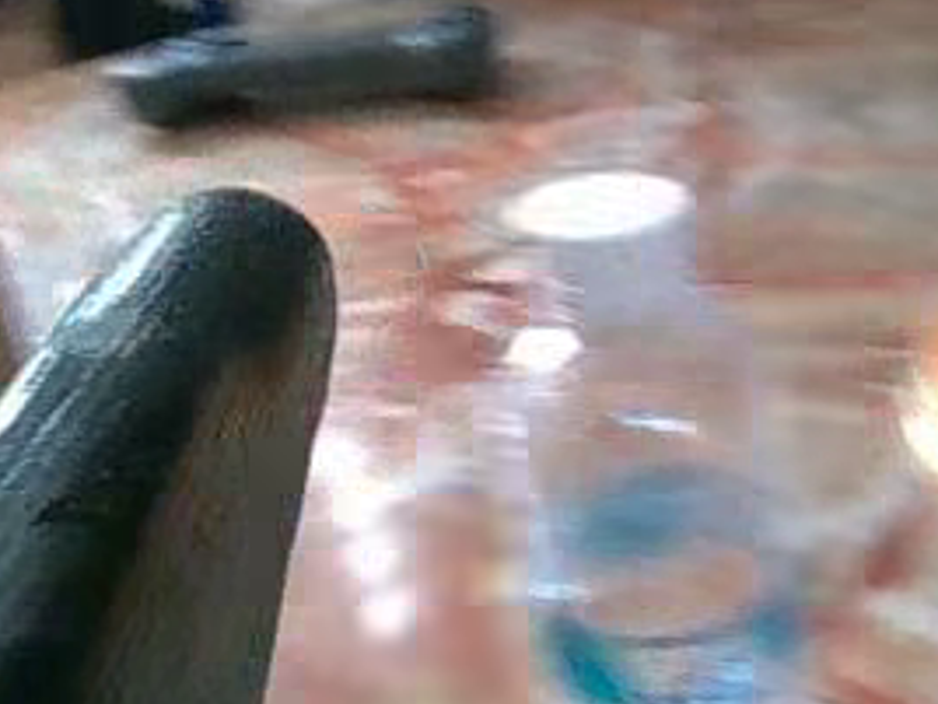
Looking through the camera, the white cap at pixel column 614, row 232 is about 24.1 cm away.
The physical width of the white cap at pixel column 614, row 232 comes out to 2.7 cm.
